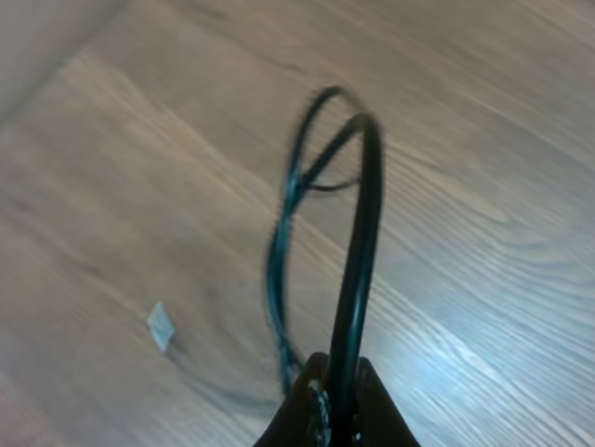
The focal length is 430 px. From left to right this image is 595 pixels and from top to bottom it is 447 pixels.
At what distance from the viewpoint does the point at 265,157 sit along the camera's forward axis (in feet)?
1.436

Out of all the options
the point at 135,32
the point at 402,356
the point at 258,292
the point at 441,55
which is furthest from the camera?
the point at 135,32

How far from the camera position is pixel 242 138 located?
44.6cm

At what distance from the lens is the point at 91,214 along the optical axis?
17.66 inches

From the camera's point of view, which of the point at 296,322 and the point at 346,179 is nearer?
the point at 296,322

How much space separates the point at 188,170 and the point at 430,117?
0.824ft

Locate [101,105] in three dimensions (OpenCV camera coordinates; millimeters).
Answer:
(-206, -125, 478)

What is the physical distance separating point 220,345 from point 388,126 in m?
0.266

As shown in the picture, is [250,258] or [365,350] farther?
[250,258]

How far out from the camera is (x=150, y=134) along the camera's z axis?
462mm

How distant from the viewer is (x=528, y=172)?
0.397 m

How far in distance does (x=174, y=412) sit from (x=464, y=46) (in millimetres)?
460

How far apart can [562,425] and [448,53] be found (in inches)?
14.76

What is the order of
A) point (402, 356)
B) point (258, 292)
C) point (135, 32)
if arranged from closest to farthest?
point (402, 356)
point (258, 292)
point (135, 32)

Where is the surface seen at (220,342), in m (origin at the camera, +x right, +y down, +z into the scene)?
(-0.070, 0.109, 0.400)

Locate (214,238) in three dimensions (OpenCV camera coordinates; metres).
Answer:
(-0.079, 0.015, 0.425)

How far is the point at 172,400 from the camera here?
394 millimetres

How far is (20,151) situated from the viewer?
1.566 feet

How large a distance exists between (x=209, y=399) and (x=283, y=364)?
7.2cm

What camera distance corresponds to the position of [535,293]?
0.369 meters

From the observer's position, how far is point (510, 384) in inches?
13.96

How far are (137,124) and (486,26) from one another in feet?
1.269
